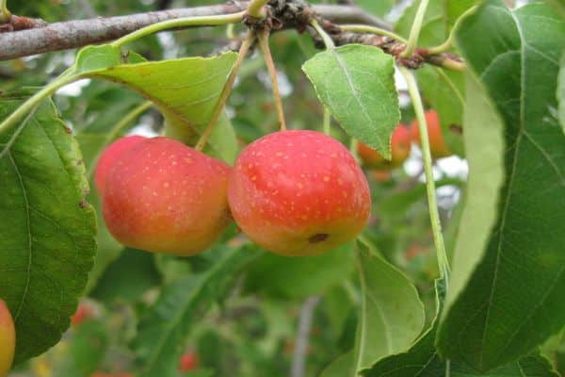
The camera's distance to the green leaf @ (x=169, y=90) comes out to 0.226 m.
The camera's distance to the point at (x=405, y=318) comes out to 0.248 m.
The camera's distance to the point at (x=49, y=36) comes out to 0.228 m.
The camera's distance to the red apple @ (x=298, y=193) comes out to 0.210 m.
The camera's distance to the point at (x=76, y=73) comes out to 0.207 m.
